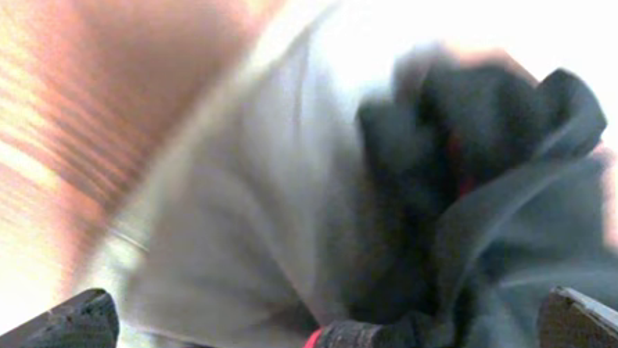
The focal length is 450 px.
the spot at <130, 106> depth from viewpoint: 261 millimeters
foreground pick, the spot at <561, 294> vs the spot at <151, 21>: the spot at <561, 294>
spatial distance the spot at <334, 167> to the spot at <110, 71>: 140 millimeters
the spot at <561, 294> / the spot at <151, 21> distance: 268 millimeters
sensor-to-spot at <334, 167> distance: 255 millimeters
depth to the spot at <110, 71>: 261 millimeters
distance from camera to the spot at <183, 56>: 281 millimeters
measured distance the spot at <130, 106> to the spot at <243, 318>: 134 millimeters
